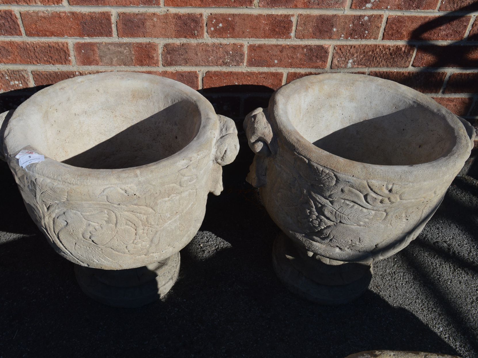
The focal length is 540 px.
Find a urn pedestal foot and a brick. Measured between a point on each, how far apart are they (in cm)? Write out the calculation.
Urn pedestal foot: at (130, 282), depth ≈ 127.7 cm
Brick: at (66, 23), depth ≈ 131.3 cm
Difference in the image plane ≈ 64.6 cm
Depth difference = 131.3 - 127.7 = 3.6 cm
Total distance = √(difference in the image plane² + depth difference²) = √(64.6² + 3.6²) = 64.7 cm
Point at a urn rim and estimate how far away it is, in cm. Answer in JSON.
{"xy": [125, 173], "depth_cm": 100.0}
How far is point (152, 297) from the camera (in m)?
1.290
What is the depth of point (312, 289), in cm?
131.0
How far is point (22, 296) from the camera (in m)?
1.293
